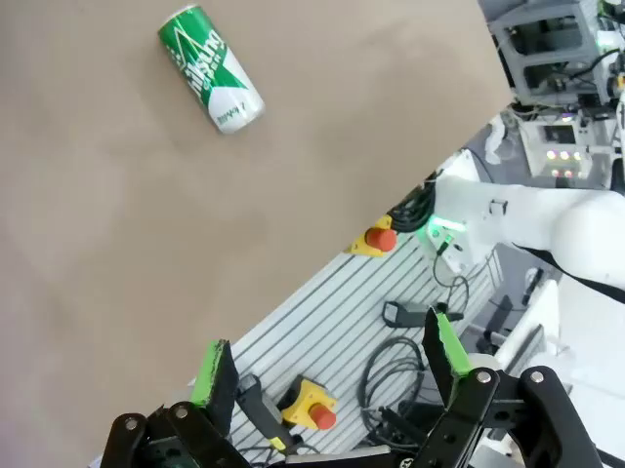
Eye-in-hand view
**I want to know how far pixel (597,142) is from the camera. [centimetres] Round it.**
Approximately 190 cm.

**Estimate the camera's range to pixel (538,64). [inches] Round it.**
Approximately 68 in.

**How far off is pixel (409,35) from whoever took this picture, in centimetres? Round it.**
Approximately 46 cm.

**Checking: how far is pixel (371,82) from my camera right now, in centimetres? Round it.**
Approximately 44 cm.

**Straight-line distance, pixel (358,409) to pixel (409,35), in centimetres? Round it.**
Approximately 74 cm.

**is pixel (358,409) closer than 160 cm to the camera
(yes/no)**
Yes.

